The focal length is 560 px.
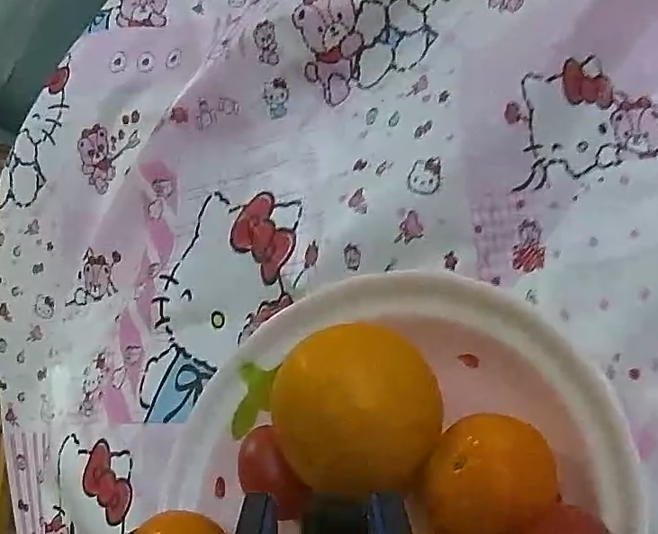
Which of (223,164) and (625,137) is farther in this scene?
(223,164)

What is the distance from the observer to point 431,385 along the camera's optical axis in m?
0.175

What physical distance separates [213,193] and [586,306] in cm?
22.3

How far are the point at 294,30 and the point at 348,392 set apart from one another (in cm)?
22.4

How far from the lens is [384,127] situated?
260mm

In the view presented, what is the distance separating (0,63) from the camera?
1.275ft

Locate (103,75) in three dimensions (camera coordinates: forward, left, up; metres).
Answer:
(0.396, 0.173, 0.158)

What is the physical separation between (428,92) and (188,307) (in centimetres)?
16.5

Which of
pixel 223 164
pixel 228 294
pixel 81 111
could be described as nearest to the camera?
pixel 228 294

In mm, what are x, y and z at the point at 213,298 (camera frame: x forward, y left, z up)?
(288, 60, -16)

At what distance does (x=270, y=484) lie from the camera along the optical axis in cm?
20.2

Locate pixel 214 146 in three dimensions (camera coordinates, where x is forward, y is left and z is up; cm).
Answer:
(32.9, 6.8, 7.5)

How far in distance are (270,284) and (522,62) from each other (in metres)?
0.154

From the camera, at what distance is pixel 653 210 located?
0.562ft

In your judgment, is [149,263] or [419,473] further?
[149,263]

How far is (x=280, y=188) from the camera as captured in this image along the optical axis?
0.294 metres

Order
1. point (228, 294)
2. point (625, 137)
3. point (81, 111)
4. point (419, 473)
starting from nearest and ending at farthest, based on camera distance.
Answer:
point (419, 473), point (625, 137), point (228, 294), point (81, 111)

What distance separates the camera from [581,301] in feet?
0.582

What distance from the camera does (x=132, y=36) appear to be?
1.319ft

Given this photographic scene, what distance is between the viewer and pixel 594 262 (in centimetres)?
17.9

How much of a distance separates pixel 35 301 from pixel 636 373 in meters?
0.402

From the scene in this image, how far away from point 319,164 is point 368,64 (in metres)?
0.070

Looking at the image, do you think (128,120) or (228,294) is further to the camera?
(128,120)
